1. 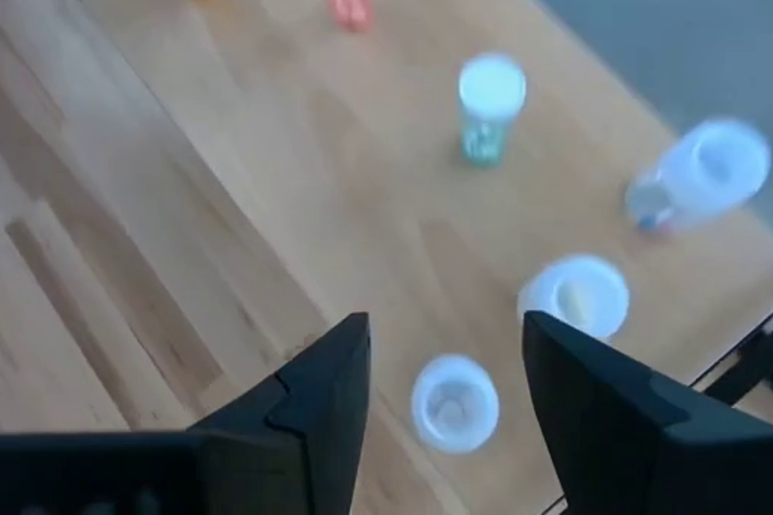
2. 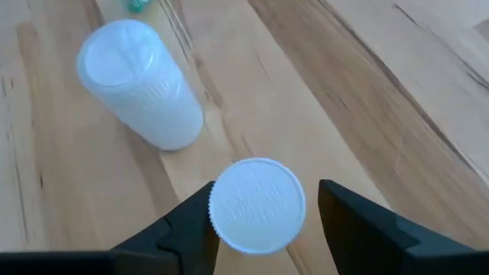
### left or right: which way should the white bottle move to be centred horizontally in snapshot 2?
Right

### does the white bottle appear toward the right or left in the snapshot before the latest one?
Right

